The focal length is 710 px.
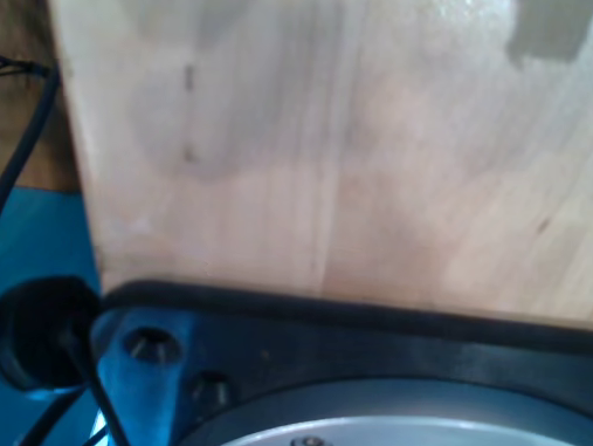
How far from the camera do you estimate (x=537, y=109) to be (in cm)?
10.4

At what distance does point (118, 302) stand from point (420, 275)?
57 millimetres

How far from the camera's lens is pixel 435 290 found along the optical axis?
0.13m

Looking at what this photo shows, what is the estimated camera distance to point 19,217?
124.4cm

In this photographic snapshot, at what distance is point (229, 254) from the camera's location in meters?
0.13

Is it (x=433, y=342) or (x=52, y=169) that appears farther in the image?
(x=52, y=169)

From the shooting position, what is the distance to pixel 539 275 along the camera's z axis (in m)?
0.13

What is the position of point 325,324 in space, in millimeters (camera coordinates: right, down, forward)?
(6, 19, 134)

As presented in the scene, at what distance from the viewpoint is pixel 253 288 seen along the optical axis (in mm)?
135

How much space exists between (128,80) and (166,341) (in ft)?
0.19

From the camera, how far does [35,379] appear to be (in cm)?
14.4

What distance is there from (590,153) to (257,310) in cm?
6.4

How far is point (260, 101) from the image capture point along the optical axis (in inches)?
4.21

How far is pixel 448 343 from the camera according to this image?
0.13m

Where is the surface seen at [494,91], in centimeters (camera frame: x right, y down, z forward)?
(2.8, -1.9, 10.3)

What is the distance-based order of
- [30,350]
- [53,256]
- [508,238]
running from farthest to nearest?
1. [53,256]
2. [30,350]
3. [508,238]

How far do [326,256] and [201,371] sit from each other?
0.128ft

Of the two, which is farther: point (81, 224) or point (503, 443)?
point (81, 224)

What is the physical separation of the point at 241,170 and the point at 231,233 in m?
0.01

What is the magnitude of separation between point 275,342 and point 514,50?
2.73 inches

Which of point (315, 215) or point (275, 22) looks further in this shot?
point (315, 215)

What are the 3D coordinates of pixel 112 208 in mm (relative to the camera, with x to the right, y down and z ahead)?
(-32, -2, 124)

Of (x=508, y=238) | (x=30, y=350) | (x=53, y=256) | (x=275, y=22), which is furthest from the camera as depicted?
(x=53, y=256)
